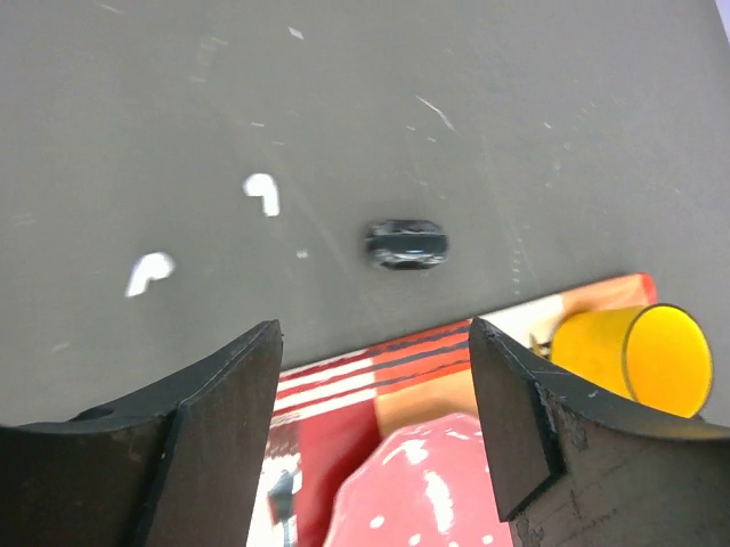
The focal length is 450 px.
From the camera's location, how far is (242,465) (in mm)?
107

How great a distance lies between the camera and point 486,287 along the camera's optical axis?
38.7 cm

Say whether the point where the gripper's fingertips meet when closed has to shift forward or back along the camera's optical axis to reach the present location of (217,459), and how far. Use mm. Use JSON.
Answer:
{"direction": "back", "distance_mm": 59}

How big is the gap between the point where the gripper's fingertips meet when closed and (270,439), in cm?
19.7

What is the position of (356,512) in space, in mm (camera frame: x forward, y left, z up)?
(312, 10, -168)

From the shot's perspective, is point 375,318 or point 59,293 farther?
point 375,318

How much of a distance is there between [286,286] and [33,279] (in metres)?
0.162

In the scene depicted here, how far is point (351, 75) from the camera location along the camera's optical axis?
0.378m

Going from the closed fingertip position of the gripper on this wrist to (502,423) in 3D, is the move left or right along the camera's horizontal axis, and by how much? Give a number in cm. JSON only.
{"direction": "right", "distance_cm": 3.2}

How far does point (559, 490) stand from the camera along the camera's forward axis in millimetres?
77

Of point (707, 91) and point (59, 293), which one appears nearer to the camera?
point (59, 293)

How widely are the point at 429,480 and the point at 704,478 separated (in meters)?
0.315

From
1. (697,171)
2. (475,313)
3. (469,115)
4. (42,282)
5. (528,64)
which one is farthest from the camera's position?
(697,171)

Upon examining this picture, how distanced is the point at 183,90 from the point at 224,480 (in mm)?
318

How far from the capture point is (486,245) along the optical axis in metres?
0.394

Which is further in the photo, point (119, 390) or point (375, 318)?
point (375, 318)

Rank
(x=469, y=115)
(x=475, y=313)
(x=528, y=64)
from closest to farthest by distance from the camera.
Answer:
(x=475, y=313)
(x=469, y=115)
(x=528, y=64)

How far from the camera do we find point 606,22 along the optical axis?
1.603ft

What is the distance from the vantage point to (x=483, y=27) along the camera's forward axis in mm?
432

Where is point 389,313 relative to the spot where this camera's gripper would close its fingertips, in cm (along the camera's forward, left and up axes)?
(20.6, -1.4, -1.2)

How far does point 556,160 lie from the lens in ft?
1.424

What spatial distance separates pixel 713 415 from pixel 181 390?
1.758ft

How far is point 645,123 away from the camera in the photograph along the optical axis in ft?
1.582

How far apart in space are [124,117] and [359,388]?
0.846ft

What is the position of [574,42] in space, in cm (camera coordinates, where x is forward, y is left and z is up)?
(46.8, -21.6, 24.6)

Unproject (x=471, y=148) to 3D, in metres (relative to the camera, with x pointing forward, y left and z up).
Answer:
(0.405, -0.092, 0.114)

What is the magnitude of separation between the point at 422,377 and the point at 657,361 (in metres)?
0.194
